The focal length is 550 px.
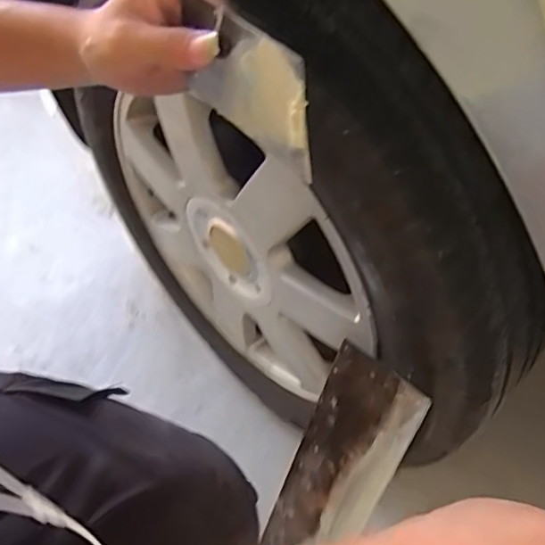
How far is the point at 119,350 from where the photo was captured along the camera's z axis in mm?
885

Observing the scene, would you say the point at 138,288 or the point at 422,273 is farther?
the point at 138,288

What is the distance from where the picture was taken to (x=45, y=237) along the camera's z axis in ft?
3.469

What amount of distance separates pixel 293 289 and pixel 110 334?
1.556 ft

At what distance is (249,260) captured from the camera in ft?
1.902

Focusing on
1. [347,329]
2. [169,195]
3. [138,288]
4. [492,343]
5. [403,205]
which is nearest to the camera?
[403,205]

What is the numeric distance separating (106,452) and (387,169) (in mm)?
306

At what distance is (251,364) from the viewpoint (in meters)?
0.741

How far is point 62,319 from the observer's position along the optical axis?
931 mm

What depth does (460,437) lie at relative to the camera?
1.571ft

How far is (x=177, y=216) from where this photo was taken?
2.148 feet

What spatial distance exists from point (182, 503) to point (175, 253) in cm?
37.5

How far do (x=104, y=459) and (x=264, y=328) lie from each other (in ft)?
0.818

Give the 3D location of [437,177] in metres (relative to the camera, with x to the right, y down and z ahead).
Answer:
(0.108, -0.062, 0.352)

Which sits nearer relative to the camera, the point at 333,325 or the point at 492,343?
the point at 492,343

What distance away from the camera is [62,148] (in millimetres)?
1251

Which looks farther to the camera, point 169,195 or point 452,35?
point 169,195

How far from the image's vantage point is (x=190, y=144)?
517 millimetres

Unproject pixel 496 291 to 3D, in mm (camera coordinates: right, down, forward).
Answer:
(155, 13, 377)

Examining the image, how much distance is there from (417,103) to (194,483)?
0.330m

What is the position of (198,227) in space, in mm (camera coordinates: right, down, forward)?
(-84, -51, 631)

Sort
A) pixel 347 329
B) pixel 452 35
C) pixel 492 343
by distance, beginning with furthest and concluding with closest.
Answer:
pixel 347 329
pixel 492 343
pixel 452 35

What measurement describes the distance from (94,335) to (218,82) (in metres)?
0.671
